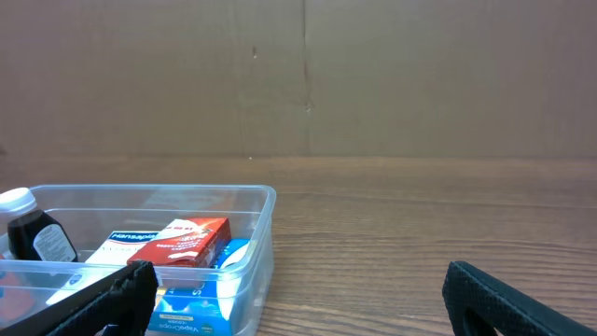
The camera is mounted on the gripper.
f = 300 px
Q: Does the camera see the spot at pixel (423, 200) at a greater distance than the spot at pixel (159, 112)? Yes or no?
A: no
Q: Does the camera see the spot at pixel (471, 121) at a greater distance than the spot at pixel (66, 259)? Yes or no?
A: yes
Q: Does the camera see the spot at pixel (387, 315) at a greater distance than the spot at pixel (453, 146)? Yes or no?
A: no
